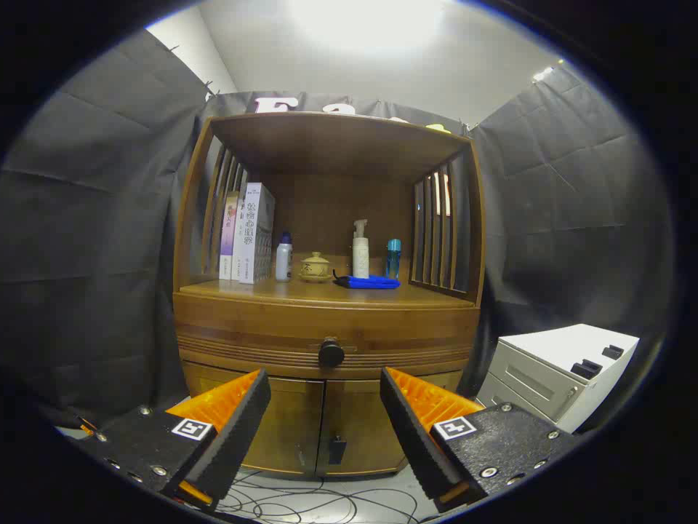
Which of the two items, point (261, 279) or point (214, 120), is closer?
point (214, 120)

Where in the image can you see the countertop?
(303, 292)

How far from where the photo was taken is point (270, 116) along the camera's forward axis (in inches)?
13.77

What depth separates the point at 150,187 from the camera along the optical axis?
0.698m

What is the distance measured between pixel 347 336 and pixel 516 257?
3.481 feet

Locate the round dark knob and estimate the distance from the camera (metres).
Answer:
(331,354), 0.309 metres

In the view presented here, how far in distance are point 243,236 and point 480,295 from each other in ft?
1.605

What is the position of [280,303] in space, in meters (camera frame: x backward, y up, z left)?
(-0.341, -0.072, 0.102)

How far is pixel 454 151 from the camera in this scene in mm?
459

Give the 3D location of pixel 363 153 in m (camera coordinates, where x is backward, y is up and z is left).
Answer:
(-0.533, 0.306, -0.043)

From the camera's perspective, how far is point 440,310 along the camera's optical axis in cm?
37.5

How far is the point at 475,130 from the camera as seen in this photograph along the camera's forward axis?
4.057 ft

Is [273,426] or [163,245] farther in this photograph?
[163,245]

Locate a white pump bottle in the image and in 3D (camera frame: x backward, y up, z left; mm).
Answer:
[360, 249], at (-629, 36, -30)

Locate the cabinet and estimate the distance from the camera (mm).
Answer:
(329, 320), 346 mm

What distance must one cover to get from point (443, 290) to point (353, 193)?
427mm

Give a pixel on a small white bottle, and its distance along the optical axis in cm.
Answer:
[283,257], 55.0 cm

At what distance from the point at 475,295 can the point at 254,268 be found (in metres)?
0.445

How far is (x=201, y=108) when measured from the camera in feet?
2.905

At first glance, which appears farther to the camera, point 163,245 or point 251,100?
point 251,100

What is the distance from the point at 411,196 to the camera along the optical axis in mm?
742

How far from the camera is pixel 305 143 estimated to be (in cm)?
48.1

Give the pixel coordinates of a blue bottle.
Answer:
(393, 258)
